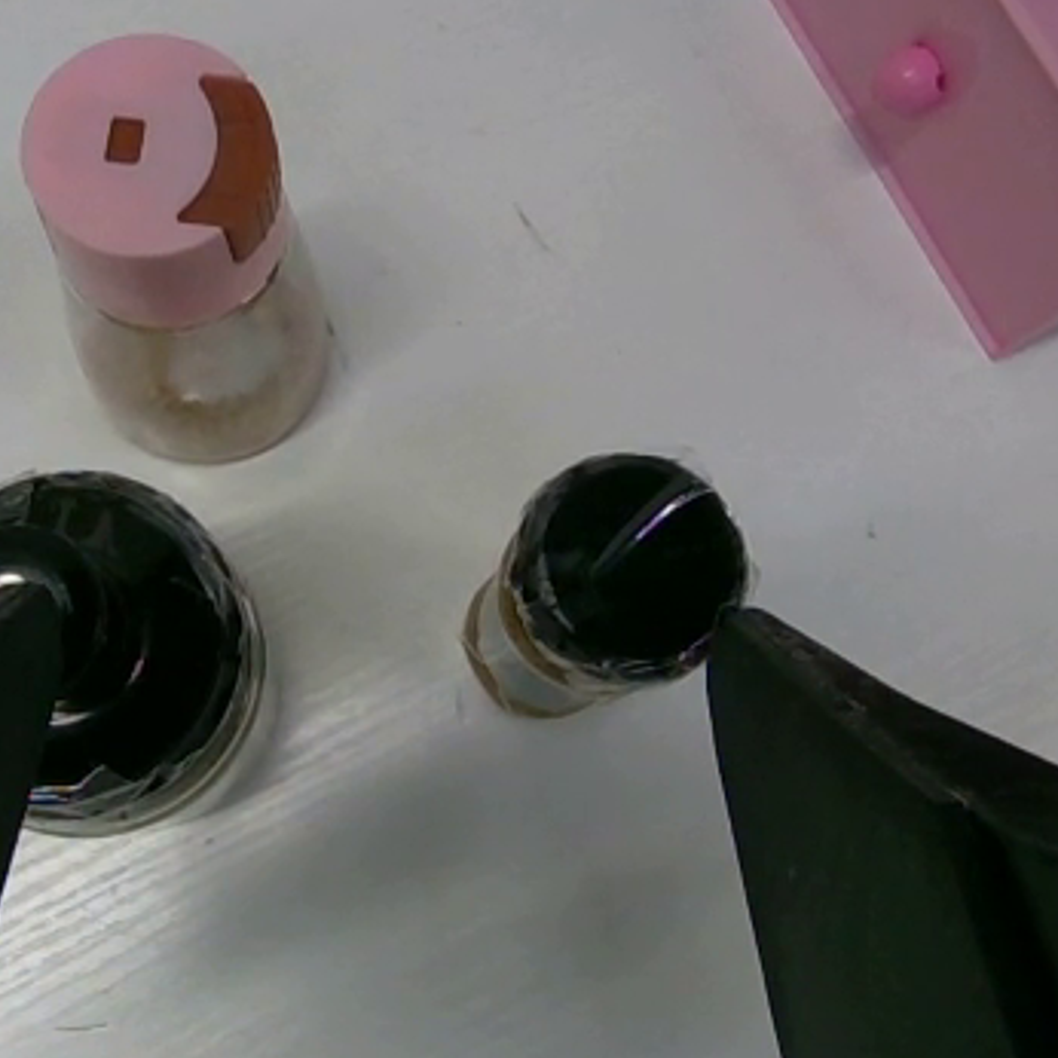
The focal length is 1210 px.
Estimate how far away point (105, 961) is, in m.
0.281
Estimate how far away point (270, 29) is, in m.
0.346
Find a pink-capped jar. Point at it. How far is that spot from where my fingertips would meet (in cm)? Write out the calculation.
Where the fingertips would meet: at (376, 625), depth ≈ 14.9 cm
Pink-capped jar: at (151, 136), depth ≈ 21.8 cm
Forward = object depth − fingertip depth = 21.8 − 14.9 = 6.9 cm
Right of the fingertips ≈ -4.4 cm
Down from the fingertips ≈ -8.1 cm
Distance = √(forward² + right² + down²) = √(6.9² + (-4.4)² + (-8.1)²) = 11.5 cm
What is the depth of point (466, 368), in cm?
32.4
